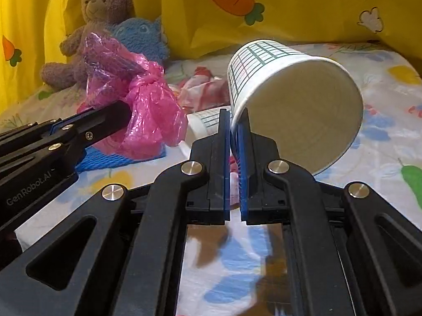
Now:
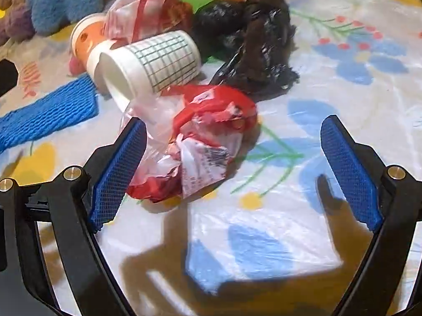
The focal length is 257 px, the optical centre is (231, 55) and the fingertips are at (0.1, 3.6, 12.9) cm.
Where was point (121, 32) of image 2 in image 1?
[190, 104]
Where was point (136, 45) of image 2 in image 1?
[201, 114]
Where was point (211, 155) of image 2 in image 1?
[240, 183]
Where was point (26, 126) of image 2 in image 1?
[106, 157]
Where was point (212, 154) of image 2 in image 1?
[240, 182]
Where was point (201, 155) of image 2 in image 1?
[237, 182]
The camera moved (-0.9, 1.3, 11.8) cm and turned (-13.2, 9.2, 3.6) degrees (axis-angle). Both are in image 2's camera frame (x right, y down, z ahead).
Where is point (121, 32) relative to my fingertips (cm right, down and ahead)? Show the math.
Match in image 1: (190, 104)
Lens distortion: too large to triangulate
Estimated depth ≈ 22.0 cm
Right of the camera ≈ -10.1 cm
Down from the camera ≈ -2.1 cm
Offset = (right, down, depth) − fingertips = (-10.1, -2.1, 22.0) − (0.1, 3.6, 12.9) = (-10.2, -5.7, 9.1) cm
Between the fingers? no
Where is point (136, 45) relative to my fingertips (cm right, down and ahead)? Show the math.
Match in image 1: (201, 114)
Lens distortion: too large to triangulate
Estimated depth ≈ 20.5 cm
Right of the camera ≈ -8.0 cm
Down from the camera ≈ -0.8 cm
Offset = (right, down, depth) − fingertips = (-8.0, -0.8, 20.5) − (0.1, 3.6, 12.9) = (-8.1, -4.4, 7.6) cm
Between the fingers? no
